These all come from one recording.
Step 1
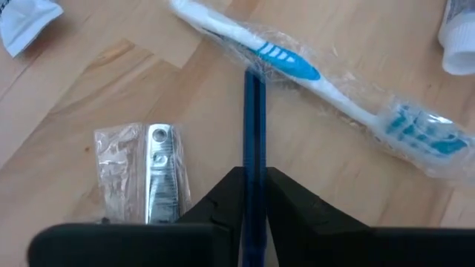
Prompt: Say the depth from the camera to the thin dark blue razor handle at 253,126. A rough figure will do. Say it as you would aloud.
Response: Eleven centimetres

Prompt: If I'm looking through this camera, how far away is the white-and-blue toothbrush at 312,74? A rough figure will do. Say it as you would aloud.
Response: Eleven centimetres

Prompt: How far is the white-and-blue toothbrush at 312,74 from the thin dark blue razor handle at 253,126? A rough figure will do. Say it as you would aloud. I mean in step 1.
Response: Four centimetres

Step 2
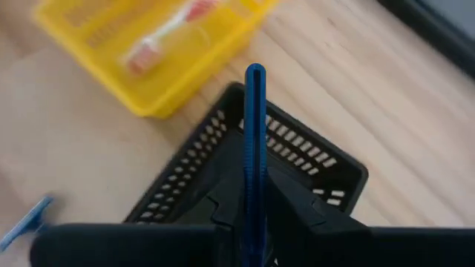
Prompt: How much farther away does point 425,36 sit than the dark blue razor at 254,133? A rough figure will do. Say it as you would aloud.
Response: Fifteen centimetres

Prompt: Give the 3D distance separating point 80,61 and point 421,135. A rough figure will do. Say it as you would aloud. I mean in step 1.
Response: Seventeen centimetres

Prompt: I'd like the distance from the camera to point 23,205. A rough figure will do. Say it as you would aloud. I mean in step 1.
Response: Eleven centimetres

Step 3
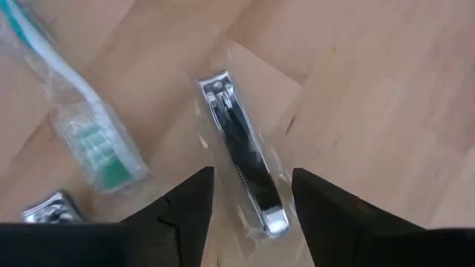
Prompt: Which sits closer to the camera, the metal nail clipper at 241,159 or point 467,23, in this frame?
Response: The metal nail clipper at 241,159

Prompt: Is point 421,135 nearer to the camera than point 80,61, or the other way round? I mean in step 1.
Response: Point 421,135

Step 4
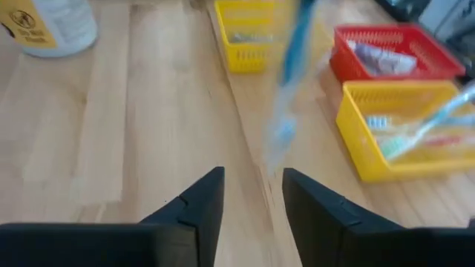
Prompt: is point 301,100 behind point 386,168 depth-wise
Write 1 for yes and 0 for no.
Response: 1

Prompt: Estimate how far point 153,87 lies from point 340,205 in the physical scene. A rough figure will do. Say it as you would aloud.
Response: Thirty centimetres

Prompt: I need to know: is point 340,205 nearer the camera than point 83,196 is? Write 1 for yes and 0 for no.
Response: 1

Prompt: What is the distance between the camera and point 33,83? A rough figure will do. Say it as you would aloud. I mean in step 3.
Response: Eleven centimetres

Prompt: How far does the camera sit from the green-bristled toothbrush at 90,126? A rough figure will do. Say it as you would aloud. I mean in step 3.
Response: Ten centimetres

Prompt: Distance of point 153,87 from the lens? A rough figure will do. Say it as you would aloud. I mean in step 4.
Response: Thirty-two centimetres

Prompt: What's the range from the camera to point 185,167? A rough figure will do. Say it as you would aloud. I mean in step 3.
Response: Eleven centimetres

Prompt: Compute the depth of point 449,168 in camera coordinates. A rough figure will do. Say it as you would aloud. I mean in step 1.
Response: Eleven centimetres

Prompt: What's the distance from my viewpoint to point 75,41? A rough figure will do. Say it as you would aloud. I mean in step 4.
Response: Thirty-three centimetres

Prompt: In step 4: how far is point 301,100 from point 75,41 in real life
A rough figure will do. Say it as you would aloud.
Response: Thirty-two centimetres

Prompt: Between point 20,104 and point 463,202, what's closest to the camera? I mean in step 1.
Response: Point 463,202

